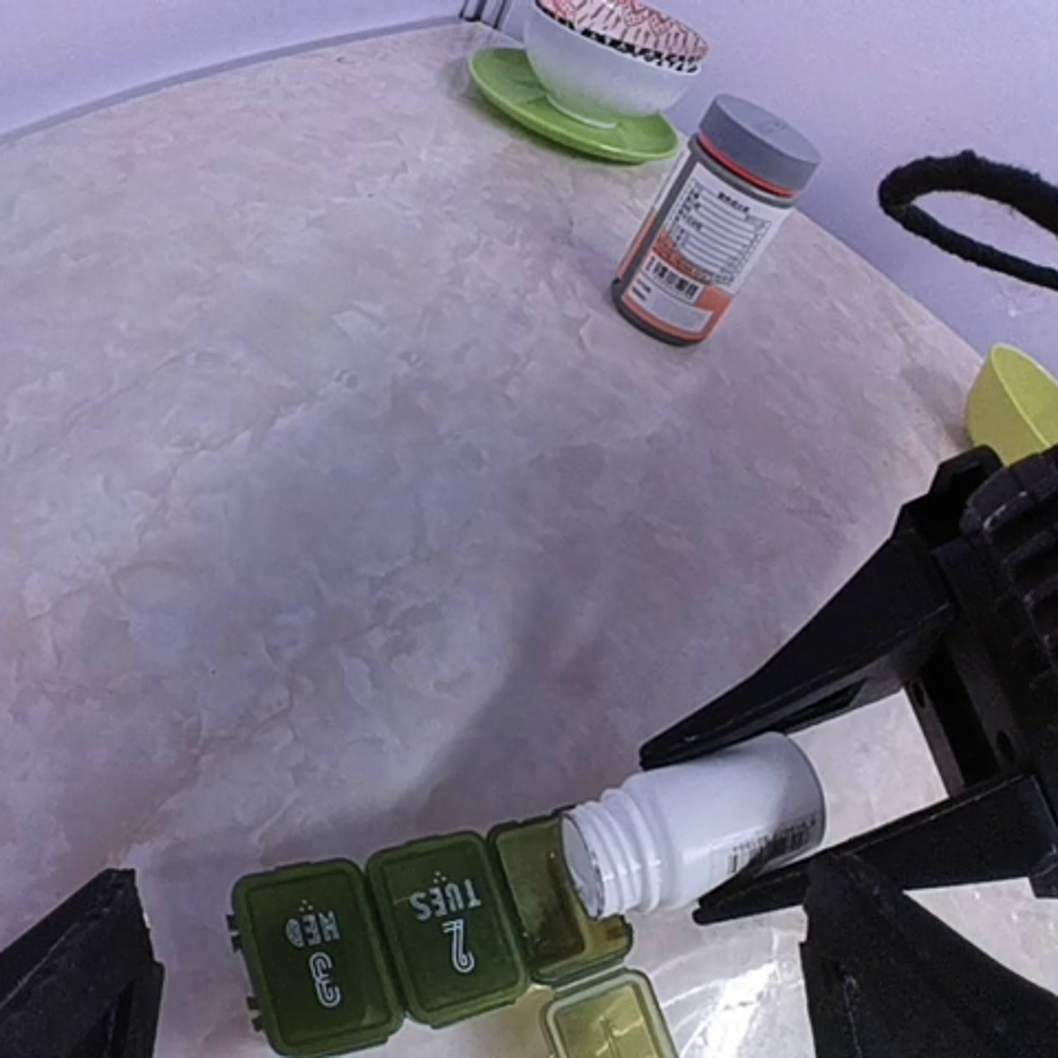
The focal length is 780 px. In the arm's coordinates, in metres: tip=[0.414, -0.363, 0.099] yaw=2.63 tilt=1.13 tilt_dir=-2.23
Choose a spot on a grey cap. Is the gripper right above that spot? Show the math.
Grey cap: at (741, 131)
Spot straight below the gripper: (383, 961)
Error right in the image ≈ 0.107 m
Error up in the image ≈ 0.264 m
Image right, in the arm's axes = (cos(yaw), sin(yaw)) = (cos(2.63), sin(2.63)) = (-0.872, 0.490)
Image up, in the arm's axes = (-sin(yaw), cos(yaw)) = (-0.490, -0.872)
Move = error right * image right + error up * image up = 0.107 * (-0.872, 0.490) + 0.264 * (-0.490, -0.872) = (-0.223, -0.178) m
Goal = tip + move = (0.414, -0.363) + (-0.223, -0.178) = (0.191, -0.541) m
Distance to move = sqrt((-0.223)^2 + (-0.178)^2) = 0.285 m
Lined up (within 0.02 m)? 0.285 >= 0.02, so no
